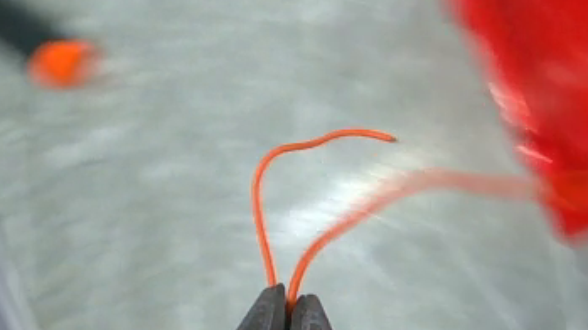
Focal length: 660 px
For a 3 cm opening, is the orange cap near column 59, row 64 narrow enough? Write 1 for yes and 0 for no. 0
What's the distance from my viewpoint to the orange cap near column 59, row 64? 42.1 cm
